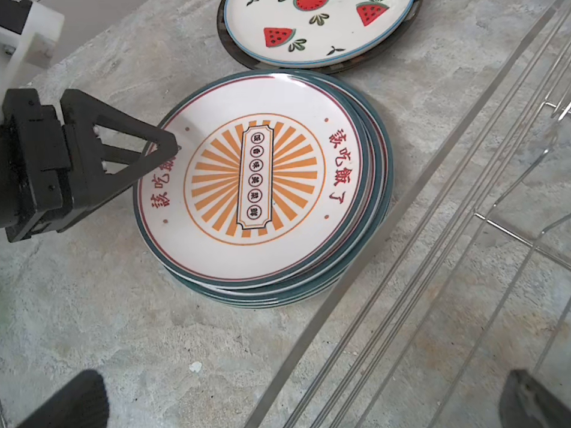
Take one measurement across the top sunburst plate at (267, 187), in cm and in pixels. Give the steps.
Actual size ≈ 17.9 cm
Edges: (212, 284), (297, 78)
Size in pixels = √((297 − 212)² + (284 − 78)²) = 223 px
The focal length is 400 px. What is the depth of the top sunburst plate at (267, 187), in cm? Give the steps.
Depth = focal length × actual size / size in pixels = 400 × 17.9 / 223 = 32.1 cm
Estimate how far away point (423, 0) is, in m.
0.40
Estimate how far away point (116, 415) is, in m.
0.28
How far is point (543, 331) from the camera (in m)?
0.25
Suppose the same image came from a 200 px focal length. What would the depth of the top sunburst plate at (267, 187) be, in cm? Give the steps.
Depth = focal length × actual size / size in pixels = 200 × 17.9 / 223 = 16.1 cm
